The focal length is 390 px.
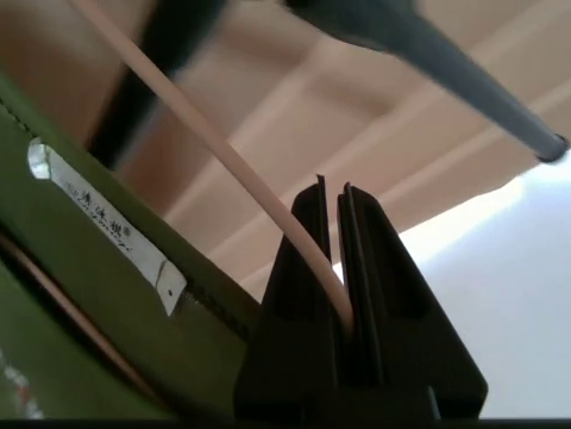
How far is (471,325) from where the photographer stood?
0.83m

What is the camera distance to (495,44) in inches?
19.14

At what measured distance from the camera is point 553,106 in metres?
0.60

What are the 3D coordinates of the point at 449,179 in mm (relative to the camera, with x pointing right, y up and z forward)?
(336, 71, 776)

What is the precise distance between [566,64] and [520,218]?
33.7 centimetres

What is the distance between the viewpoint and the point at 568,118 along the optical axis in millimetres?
632

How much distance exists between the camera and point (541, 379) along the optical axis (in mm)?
730

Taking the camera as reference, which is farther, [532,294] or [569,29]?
[532,294]

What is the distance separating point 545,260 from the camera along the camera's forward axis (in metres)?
0.73

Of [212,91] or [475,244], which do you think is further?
[475,244]

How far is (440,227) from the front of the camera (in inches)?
35.19

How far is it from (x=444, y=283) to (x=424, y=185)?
252mm

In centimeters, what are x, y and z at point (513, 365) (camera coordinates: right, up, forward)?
(47.0, -31.0, 76.9)

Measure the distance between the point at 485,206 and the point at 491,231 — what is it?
0.06 m

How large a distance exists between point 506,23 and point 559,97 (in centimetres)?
21.0

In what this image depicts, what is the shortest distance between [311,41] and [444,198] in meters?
0.56

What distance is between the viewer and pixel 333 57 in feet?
1.50

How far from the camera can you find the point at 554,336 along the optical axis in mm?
717

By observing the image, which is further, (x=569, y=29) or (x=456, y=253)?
(x=456, y=253)

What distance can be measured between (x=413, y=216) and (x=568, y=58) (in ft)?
1.54

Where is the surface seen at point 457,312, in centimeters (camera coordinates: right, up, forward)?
(39.2, -22.3, 85.8)
